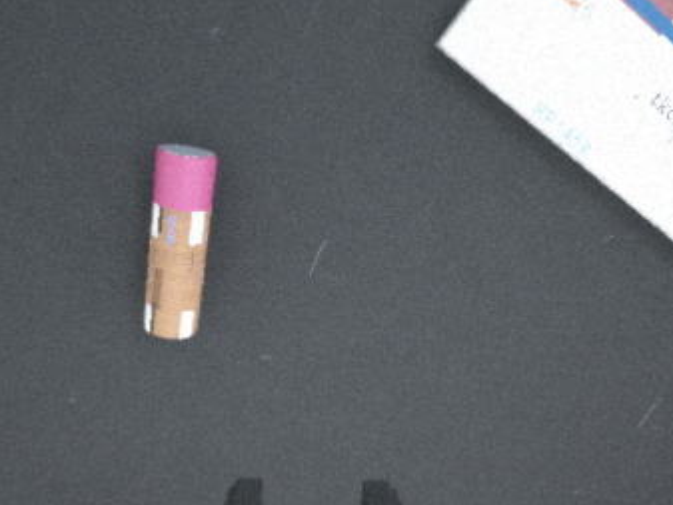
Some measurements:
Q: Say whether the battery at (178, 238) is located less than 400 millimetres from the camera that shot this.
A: Yes.
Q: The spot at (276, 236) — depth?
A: It's 223 millimetres away.
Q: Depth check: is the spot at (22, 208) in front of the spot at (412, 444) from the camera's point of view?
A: Yes.
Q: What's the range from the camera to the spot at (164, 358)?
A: Looks like 237 millimetres.
